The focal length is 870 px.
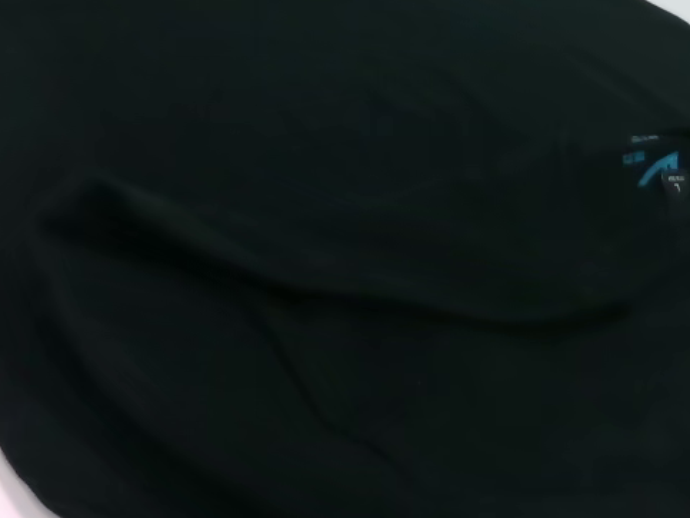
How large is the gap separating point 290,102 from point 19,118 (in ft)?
0.383

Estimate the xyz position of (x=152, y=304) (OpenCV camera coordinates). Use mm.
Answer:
(-62, 15, 282)

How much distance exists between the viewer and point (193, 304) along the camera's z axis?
0.286 m

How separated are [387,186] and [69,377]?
0.160m

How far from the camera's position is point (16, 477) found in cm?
22.6

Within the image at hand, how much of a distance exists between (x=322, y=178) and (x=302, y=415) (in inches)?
5.04

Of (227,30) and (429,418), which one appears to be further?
(227,30)

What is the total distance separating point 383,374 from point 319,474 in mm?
48

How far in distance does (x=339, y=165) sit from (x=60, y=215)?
118 mm

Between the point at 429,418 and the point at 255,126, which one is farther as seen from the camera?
the point at 255,126

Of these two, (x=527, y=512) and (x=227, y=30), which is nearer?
(x=527, y=512)

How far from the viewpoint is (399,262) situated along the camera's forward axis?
1.056 ft

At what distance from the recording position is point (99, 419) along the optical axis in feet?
0.790

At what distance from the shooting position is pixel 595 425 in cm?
28.2

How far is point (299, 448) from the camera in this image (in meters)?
0.246

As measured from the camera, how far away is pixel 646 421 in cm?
28.9

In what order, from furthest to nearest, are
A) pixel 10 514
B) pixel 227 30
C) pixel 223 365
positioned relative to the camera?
1. pixel 227 30
2. pixel 223 365
3. pixel 10 514

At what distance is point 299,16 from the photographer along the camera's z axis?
0.462 meters

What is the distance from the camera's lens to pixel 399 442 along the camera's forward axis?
0.258 metres

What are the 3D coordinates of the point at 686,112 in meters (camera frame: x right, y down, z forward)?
(0.187, -0.080, 0.478)

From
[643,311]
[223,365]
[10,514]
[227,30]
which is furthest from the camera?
[227,30]

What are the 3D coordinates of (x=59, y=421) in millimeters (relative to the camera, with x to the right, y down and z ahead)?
(-77, 44, 238)

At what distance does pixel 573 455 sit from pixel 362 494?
73mm
